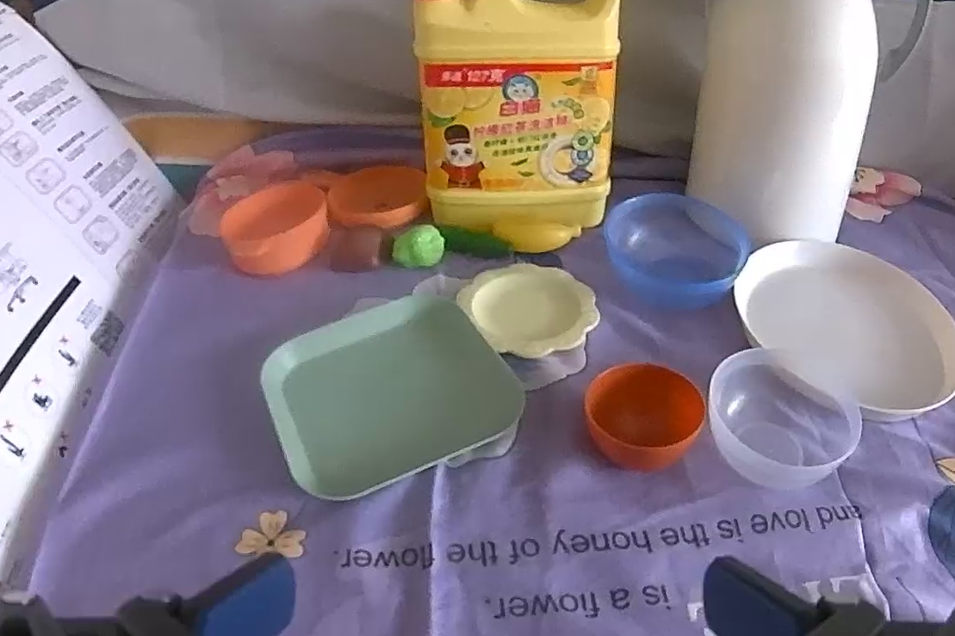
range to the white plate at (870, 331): 42.7 centimetres
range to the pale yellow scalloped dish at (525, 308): 45.0 centimetres
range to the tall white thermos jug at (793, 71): 38.6 centimetres
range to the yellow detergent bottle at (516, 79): 42.0 centimetres
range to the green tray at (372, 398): 39.6 centimetres
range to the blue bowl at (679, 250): 48.6 centimetres
